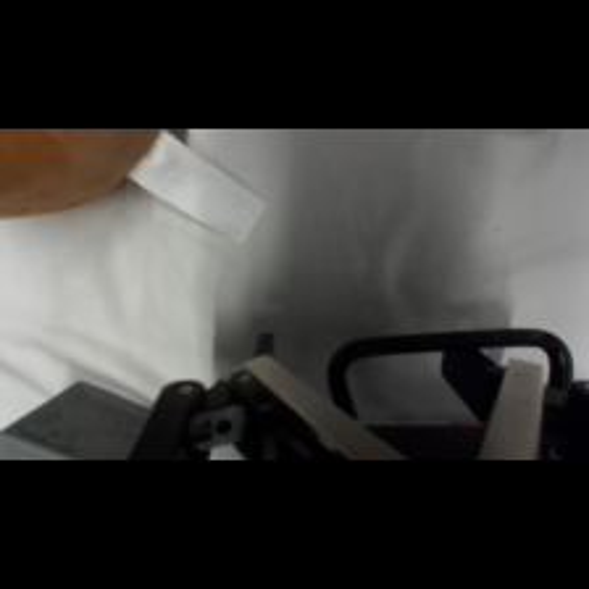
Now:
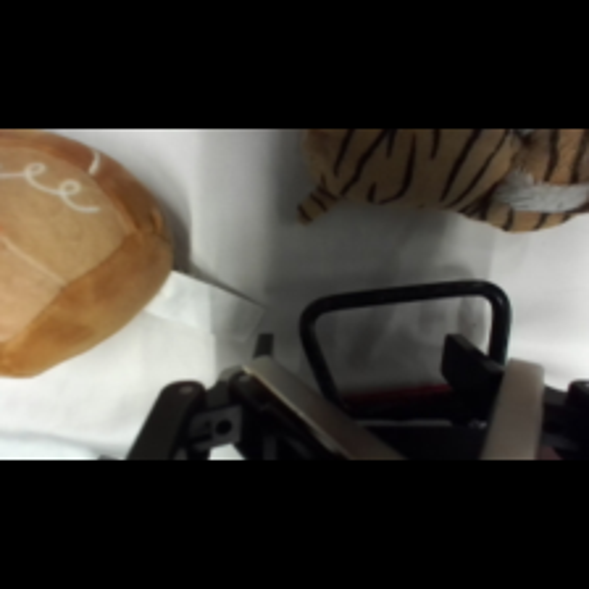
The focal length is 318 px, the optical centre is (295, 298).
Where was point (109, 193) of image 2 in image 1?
out of view
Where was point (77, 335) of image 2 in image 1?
[47, 152]
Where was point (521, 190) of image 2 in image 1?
out of view
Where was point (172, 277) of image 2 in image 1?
[164, 140]
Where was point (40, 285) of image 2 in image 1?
out of view
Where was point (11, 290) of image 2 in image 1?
out of view
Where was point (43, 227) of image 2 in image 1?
out of view
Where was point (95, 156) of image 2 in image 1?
out of view
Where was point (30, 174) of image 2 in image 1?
out of view
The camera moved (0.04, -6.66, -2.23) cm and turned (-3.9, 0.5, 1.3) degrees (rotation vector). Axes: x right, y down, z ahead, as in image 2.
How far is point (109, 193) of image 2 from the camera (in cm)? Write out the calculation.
Match in image 1: out of view, so can't triangulate
Depth ≈ 11.8 cm
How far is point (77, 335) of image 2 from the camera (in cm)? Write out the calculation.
Match in image 1: (47, 152)
Lens distortion: small
Corrected for the turn = (47, 152) rotated by (3.9, -0.5, -1.3) degrees = (30, 130)
Parallax in y = 130 - 335 = -205 px
Pixels from centre = 130 - 298 = -168 px
Depth = (focal length × move down - pixels from centre × move ahead) / parallax = (318 × (-6.66) - (-168) × (-2.23)) / (-205) = (-2117.88 - 374.64) / (-205) = -2492.52 / (-205) = 12.2 cm
